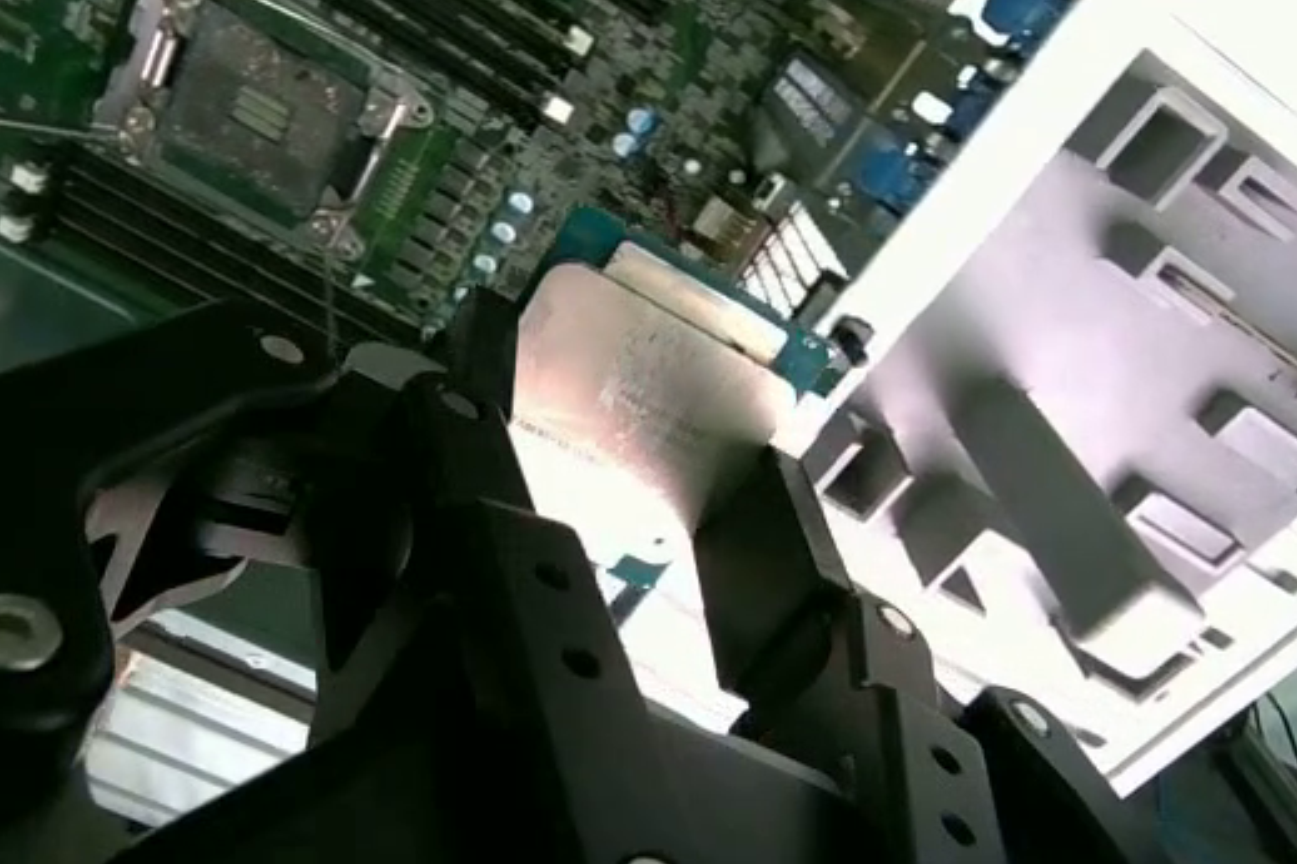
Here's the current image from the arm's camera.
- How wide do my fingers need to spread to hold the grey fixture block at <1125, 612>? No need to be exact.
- 3cm, roughly.
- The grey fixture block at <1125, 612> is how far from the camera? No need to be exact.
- Roughly 28cm.
